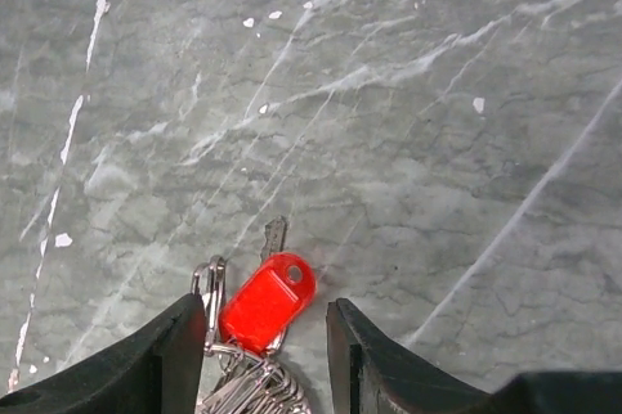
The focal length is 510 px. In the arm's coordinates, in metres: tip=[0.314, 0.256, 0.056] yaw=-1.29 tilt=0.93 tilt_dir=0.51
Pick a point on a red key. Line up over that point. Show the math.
Red key: pixel (268, 298)
Going straight down, the gripper lands at: (302, 294)
Offset right in the image ≈ -0.013 m
Offset up in the image ≈ -0.002 m
Image right, in the arm's axes = (cos(yaw), sin(yaw)) = (cos(-1.29), sin(-1.29)) = (0.277, -0.961)
Image up, in the arm's axes = (-sin(yaw), cos(yaw)) = (0.961, 0.277)
Move = offset right × image right + offset up × image up = -0.013 × (0.277, -0.961) + (-0.002) × (0.961, 0.277) = (-0.006, 0.012) m
Goal = tip + move = (0.314, 0.256) + (-0.006, 0.012) = (0.308, 0.268) m
Distance to move = √((-0.006)² + 0.012²) = 0.013 m
Lined up before moving (within 0.02 m)? 0.013 < 0.02, so yes
